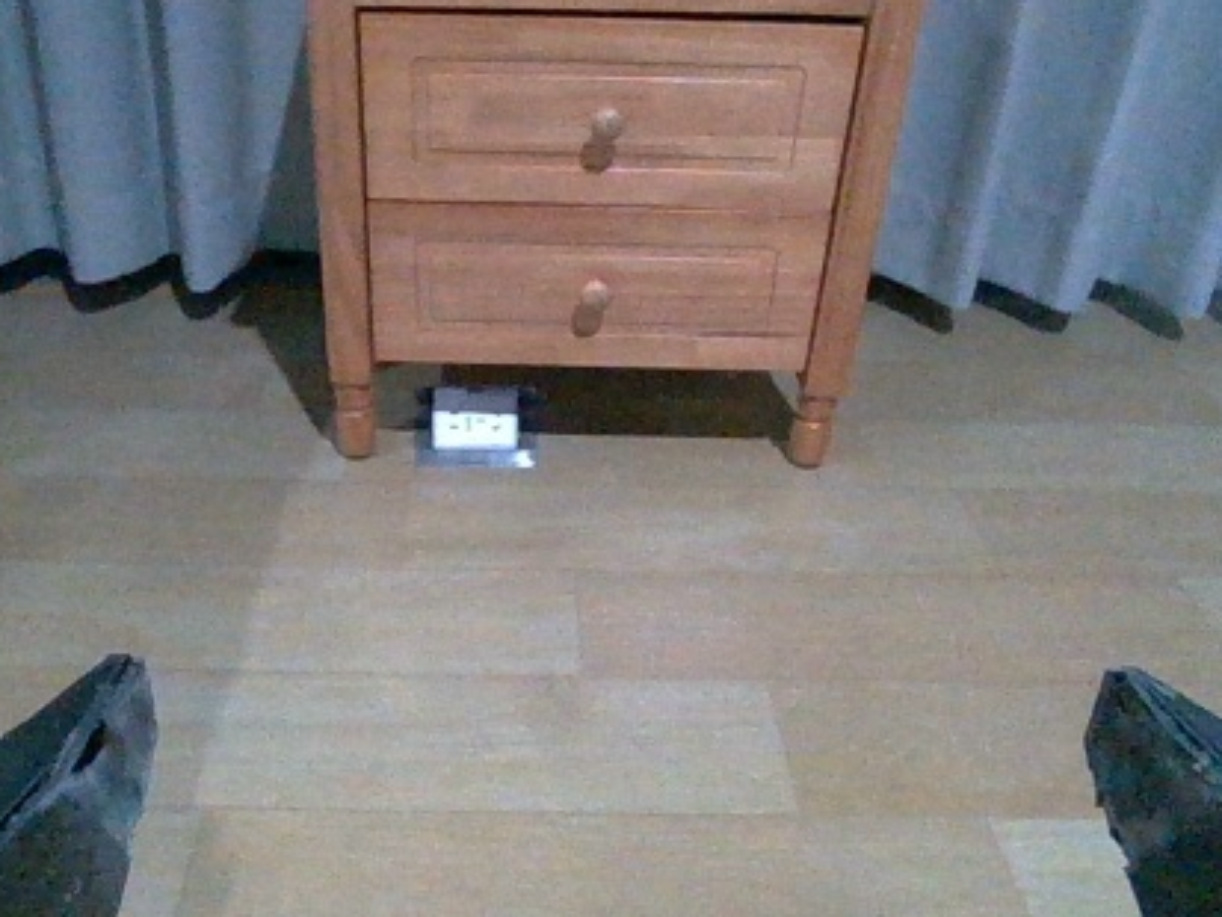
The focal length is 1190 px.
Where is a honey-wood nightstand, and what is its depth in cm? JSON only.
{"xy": [613, 66], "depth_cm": 86.1}
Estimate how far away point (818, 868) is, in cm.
70.9
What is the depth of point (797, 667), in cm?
86.6
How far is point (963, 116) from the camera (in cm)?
118.0
